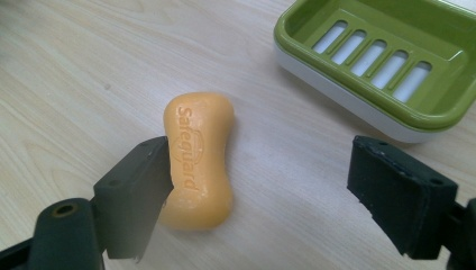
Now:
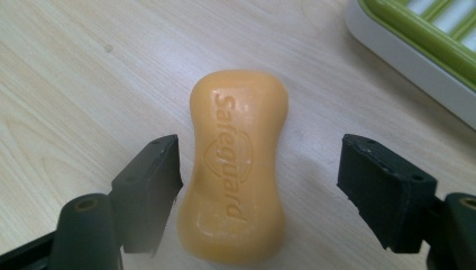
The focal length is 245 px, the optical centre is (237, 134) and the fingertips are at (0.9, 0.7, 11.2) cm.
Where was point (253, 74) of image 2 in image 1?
[205, 93]
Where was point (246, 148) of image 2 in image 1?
[199, 141]
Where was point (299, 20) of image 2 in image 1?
[245, 59]
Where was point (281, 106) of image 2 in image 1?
[227, 113]
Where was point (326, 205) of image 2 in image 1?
[268, 187]
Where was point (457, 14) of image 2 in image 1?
[346, 51]
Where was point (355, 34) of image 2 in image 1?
[281, 64]
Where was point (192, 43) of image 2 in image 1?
[168, 79]
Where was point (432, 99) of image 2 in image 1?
[342, 106]
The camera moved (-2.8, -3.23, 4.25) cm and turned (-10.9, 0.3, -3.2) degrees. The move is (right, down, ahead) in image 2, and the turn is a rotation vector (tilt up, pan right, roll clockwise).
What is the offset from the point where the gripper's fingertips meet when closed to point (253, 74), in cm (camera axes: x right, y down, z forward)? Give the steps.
Same point in image 1: (205, 93)
Lens distortion: small
Corrected for the turn = (205, 93) rotated by (10.9, -0.3, 3.2) degrees = (206, 41)
Disparity in x = 206 - 253 = -47 px
Pixels from centre = 206 - 237 = -31 px
Depth = (focal length * move right - pixels from centre * move ahead) / disparity = (245 * (-2.8) - (-31) * 4.25) / (-47) = (-686 - (-131.75)) / (-47) = -554.25 / (-47) = 11.8 cm
Right of the camera = (x - centre x) * depth / focal length = (253 - 237) * 11.8 / 245 = 0.8 cm
Down from the camera = (y - centre y) * depth / focal length = (74 - 134) * 11.8 / 245 = -2.9 cm
Offset = (right, down, depth) - fingertips = (0.8, -2.9, 11.8) - (0.9, 0.7, 11.2) = (-0.1, -3.6, 0.6) cm
Would closing now pinch that exact spot? no
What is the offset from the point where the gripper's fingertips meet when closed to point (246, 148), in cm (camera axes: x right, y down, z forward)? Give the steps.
Same point in image 1: (199, 141)
Lens distortion: small
Corrected for the turn = (199, 141) rotated by (10.9, -0.3, 3.2) degrees = (198, 92)
Disparity in y = 92 - 148 = -56 px
Pixels from centre = 92 - 134 = -42 px
Depth = (focal length * move down - pixels from centre * move ahead) / disparity = (245 * (-3.23) - (-42) * 4.25) / (-56) = (-791.35 - (-178.5)) / (-56) = -612.85 / (-56) = 10.9 cm
Right of the camera = (x - centre x) * depth / focal length = (246 - 237) * 10.9 / 245 = 0.4 cm
Down from the camera = (y - centre y) * depth / focal length = (148 - 134) * 10.9 / 245 = 0.6 cm
Offset = (right, down, depth) - fingertips = (0.4, 0.6, 10.9) - (0.9, 0.7, 11.2) = (-0.5, -0.1, -0.3) cm
Would closing now pinch that exact spot? yes
